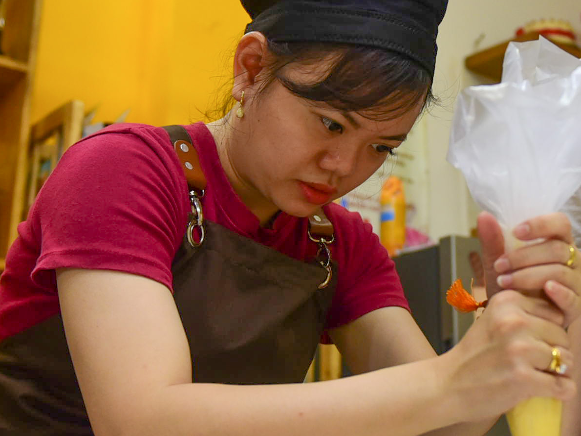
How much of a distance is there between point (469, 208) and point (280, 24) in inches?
114

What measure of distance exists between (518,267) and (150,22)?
91.8 inches

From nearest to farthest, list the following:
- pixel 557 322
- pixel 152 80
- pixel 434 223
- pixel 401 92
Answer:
pixel 557 322 → pixel 401 92 → pixel 152 80 → pixel 434 223

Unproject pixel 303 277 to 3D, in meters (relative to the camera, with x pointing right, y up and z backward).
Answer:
(0.02, -0.08, -1.21)

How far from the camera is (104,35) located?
2.99m

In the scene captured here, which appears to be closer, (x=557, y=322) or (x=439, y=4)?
(x=557, y=322)

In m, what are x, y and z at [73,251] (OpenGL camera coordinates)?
(-0.21, -0.03, -0.96)

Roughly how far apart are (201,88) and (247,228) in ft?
6.02

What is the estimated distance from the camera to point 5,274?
1205 millimetres

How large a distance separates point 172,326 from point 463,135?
0.38 m

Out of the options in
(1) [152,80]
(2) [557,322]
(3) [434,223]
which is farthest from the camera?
(3) [434,223]

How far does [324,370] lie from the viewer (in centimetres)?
270

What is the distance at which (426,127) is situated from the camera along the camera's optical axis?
12.2 ft

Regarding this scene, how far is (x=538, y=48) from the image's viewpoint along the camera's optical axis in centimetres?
103

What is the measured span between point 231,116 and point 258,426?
1.70 feet

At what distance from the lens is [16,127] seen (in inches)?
101

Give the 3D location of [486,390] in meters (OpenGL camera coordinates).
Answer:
(0.19, -0.17, -0.88)

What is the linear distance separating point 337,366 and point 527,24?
216cm

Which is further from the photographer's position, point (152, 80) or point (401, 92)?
point (152, 80)

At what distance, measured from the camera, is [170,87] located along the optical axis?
289cm

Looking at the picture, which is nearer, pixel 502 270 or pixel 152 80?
pixel 502 270

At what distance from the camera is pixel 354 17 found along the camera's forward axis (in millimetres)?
1059

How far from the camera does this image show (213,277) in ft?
3.72
